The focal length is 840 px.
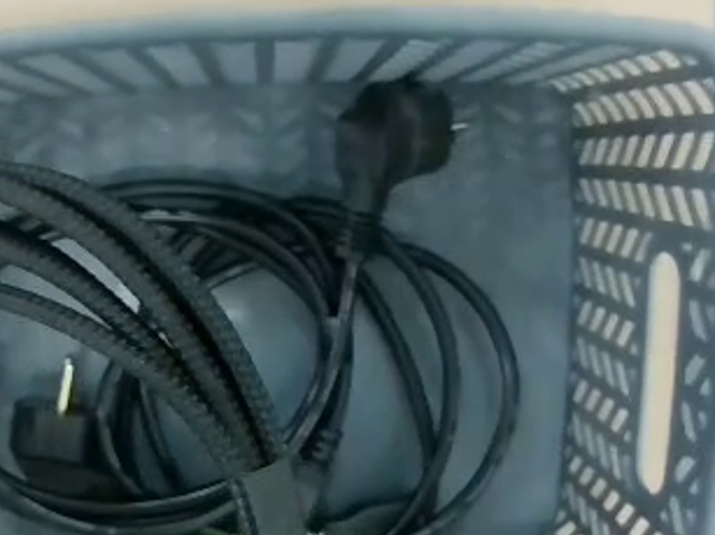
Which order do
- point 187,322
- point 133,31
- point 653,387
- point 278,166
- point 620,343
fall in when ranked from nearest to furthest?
point 187,322 → point 133,31 → point 653,387 → point 620,343 → point 278,166

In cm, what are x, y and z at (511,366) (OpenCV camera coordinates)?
(6.0, 3.8, 32.6)

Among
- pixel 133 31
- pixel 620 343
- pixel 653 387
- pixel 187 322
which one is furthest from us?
pixel 620 343

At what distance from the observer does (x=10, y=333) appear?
0.327 m

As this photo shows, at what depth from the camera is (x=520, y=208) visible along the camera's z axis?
34.3cm

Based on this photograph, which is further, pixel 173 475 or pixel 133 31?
pixel 173 475

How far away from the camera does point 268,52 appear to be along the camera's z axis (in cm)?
23.4

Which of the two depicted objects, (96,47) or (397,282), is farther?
(397,282)

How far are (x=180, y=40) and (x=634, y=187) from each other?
6.48 inches

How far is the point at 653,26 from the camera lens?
0.711ft

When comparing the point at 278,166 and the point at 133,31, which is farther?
the point at 278,166

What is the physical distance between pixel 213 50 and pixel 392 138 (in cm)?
8.5

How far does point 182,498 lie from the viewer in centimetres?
31.5

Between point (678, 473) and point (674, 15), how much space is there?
0.198 m

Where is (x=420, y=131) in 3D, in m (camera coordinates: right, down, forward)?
(0.022, -0.048, 0.293)

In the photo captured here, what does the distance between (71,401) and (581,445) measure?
20.9 cm

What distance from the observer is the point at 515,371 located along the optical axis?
1.071ft

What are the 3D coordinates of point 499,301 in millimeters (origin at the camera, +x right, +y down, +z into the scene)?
(59, 13, 348)

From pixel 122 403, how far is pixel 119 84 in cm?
12.2

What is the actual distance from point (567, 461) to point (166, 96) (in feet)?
0.741

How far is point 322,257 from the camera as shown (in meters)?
0.319

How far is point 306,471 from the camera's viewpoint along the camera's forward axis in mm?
319

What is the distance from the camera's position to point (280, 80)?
0.310 meters
